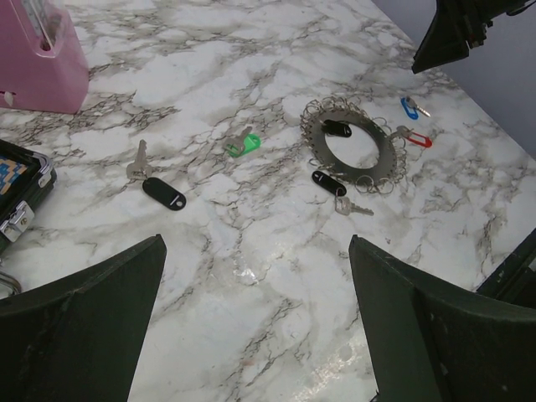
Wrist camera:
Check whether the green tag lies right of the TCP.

Nope.

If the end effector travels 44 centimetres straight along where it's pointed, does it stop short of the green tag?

Nope.

